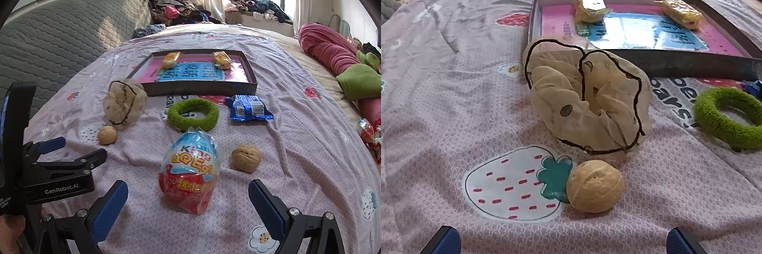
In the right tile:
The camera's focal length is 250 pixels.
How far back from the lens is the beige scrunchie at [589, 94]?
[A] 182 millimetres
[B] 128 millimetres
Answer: [A] 182 millimetres
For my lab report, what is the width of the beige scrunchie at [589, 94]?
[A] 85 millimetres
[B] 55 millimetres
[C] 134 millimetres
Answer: [A] 85 millimetres
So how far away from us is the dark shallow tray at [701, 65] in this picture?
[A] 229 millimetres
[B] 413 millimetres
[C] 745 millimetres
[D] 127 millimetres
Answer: [A] 229 millimetres
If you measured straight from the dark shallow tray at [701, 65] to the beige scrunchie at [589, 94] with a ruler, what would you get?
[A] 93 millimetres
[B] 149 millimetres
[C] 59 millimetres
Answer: [B] 149 millimetres
